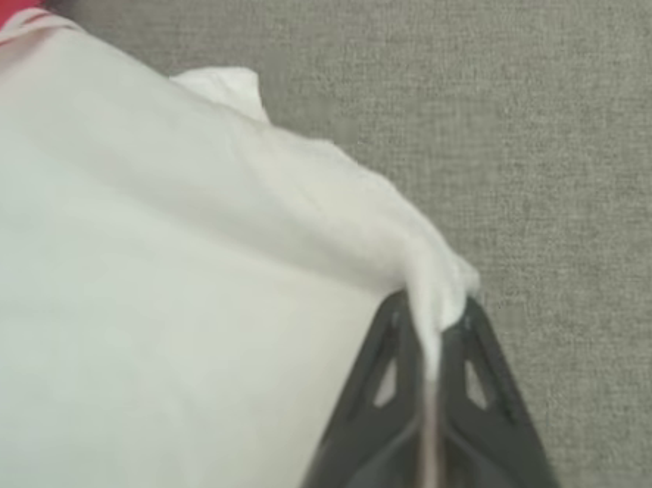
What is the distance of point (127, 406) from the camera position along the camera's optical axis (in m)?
0.141

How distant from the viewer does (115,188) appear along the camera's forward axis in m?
0.152

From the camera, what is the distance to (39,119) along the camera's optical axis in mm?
159

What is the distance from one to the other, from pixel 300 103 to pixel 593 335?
0.346ft

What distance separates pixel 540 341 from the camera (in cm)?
17.2

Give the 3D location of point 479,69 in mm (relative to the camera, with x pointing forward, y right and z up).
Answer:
(214, 47, 53)

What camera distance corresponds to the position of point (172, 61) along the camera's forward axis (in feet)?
0.741

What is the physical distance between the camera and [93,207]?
0.152 m

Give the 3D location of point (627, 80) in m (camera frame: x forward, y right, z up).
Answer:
(0.208, 0.091, 0.049)

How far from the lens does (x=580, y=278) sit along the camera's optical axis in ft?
0.588

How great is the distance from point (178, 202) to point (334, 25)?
0.105 m

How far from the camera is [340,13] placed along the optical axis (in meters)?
0.231

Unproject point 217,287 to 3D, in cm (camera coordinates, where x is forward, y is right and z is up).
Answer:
(14.4, -2.1, -0.9)

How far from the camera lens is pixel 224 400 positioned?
13.9 centimetres
